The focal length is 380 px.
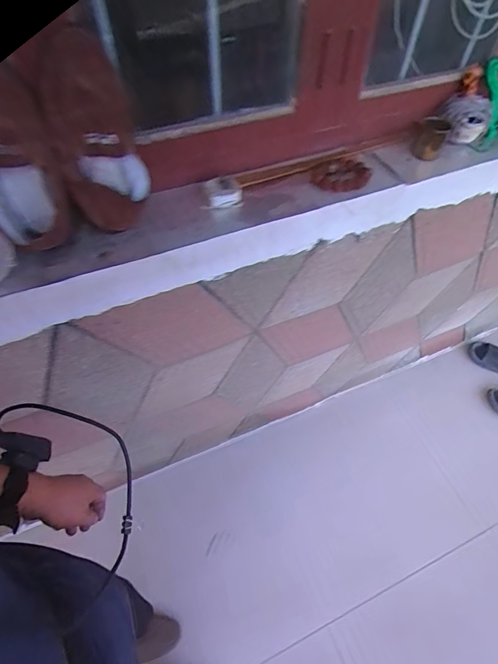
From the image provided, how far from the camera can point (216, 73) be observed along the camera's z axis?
57.4cm

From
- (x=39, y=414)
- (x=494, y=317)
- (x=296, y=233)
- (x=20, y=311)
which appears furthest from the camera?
(x=494, y=317)

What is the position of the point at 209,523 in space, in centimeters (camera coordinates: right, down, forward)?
(-13.1, 63.1, 125.1)

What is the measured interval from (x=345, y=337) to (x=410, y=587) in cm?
77.1

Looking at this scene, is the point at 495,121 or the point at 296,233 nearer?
the point at 296,233

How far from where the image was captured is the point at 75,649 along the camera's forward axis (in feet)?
0.98

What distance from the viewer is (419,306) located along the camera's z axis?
3.773 ft

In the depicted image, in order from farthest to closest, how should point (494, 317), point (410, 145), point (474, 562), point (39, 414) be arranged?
point (494, 317), point (474, 562), point (39, 414), point (410, 145)

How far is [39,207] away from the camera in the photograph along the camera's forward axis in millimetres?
563

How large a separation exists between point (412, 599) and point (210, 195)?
1.25 meters

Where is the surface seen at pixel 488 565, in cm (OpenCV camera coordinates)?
(74.4, 72.7, 118.3)

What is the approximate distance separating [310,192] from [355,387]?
0.98 metres

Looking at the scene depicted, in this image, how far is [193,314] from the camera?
0.74 metres

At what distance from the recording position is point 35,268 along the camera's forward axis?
58.1 centimetres

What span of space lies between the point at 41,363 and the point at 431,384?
141.9 cm

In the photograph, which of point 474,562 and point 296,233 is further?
point 474,562

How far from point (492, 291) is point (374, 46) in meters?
0.96

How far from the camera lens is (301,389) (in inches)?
50.28

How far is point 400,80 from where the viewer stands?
0.73 meters

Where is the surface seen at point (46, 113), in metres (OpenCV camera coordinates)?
(-0.266, -0.288, 0.500)

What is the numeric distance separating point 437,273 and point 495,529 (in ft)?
2.83

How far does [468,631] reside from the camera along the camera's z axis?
109.2 cm

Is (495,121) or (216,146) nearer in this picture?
(216,146)
